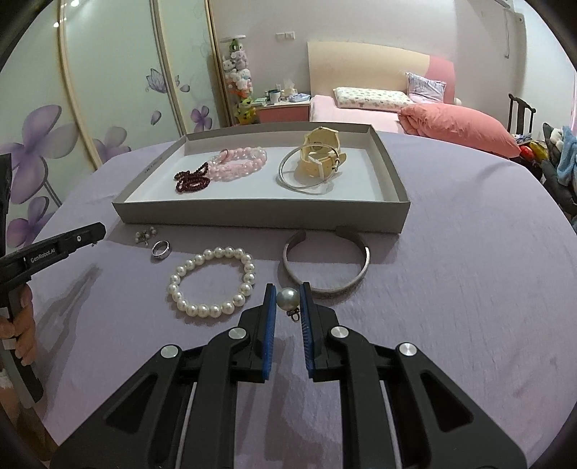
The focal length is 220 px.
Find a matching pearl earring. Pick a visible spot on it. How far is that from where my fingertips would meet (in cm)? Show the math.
Where the fingertips would meet: pixel (289, 296), depth ≈ 12.9 cm
Matching pearl earring: pixel (287, 299), depth ≈ 11.5 cm
Ahead = object depth - fingertip depth = 11.5 - 12.9 = -1.4 cm
Right of the fingertips ≈ -0.1 cm
Down from the fingertips ≈ -0.2 cm
Distance = √(ahead² + right² + down²) = √((-1.4)² + (-0.1)² + (-0.2)²) = 1.4 cm
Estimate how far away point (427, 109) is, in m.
0.87
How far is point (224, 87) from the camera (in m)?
1.80
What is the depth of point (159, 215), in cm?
21.3
